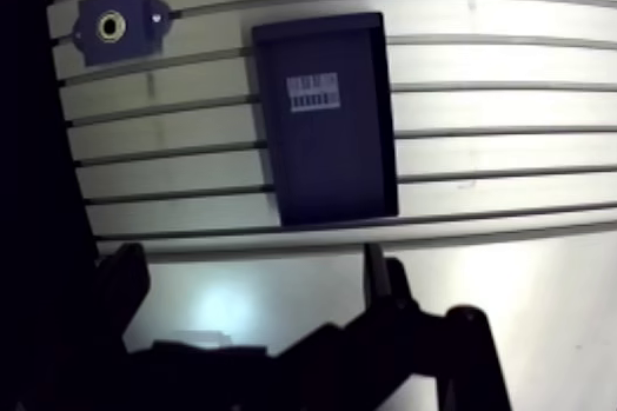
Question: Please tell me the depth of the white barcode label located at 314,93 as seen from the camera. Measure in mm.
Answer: Its depth is about 447 millimetres.

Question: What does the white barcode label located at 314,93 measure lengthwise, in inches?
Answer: Roughly 2.0 inches at its longest.

